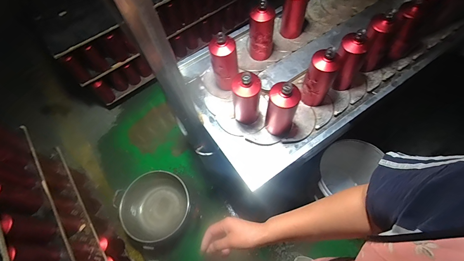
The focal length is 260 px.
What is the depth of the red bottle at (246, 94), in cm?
74.4
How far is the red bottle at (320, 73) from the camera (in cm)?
76.8
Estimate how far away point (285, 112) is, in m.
0.68
